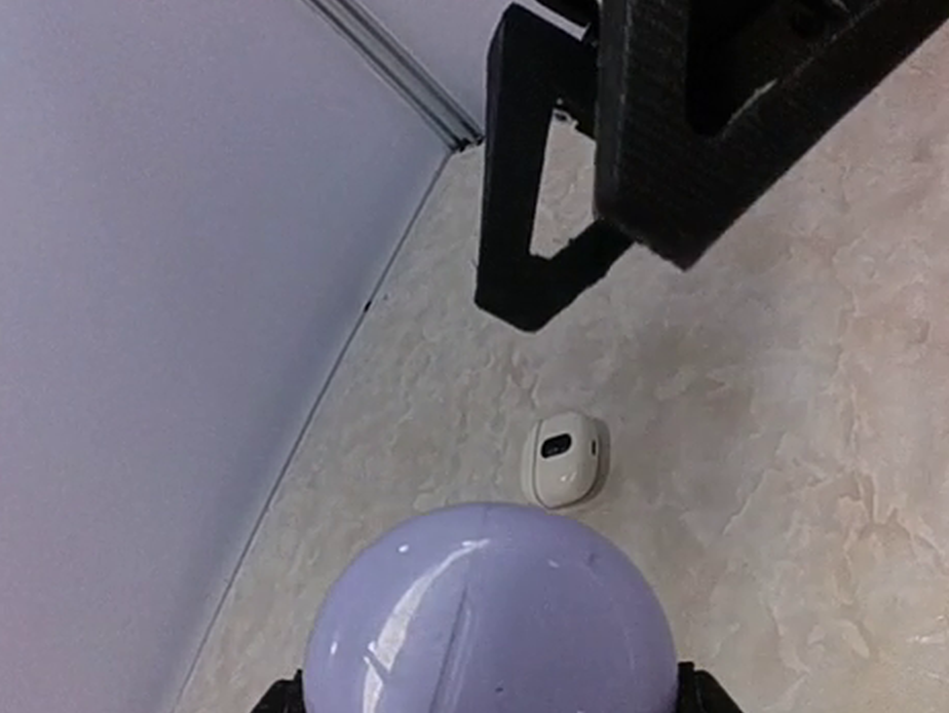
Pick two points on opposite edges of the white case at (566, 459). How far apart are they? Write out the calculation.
Actual span ≈ 4.4 cm
Endpoints: (524, 455), (602, 464)
Span in pixels = √((602 − 524)² + (464 − 455)²) = 79 px
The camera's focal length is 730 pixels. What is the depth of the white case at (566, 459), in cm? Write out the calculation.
Depth = focal length × actual span / span in pixels = 730 × 4.4 / 79 = 40.7 cm
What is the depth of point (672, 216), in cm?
9.0
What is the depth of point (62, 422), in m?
0.53
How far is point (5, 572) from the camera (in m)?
0.48
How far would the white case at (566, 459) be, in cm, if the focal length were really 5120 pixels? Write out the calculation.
Depth = focal length × actual span / span in pixels = 5120 × 4.4 / 79 = 285.2 cm
